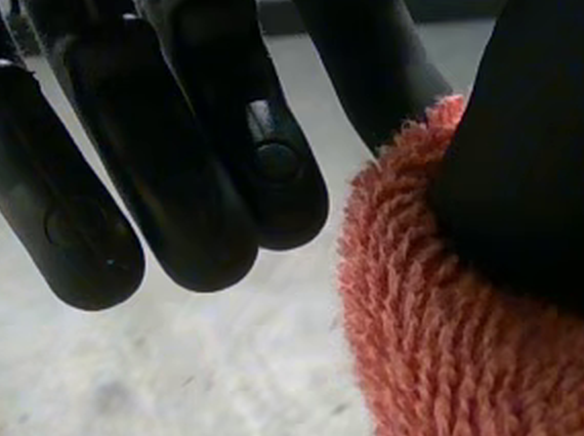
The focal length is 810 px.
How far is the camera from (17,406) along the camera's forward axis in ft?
2.795

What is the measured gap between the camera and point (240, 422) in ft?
2.867

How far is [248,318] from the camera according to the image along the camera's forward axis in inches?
39.28

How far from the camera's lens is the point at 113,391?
2.894ft

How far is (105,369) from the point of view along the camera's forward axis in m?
0.906

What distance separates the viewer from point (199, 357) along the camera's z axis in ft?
3.078

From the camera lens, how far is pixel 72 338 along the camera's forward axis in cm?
93.5

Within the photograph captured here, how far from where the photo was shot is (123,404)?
87.1cm

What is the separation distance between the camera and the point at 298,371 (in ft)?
3.091
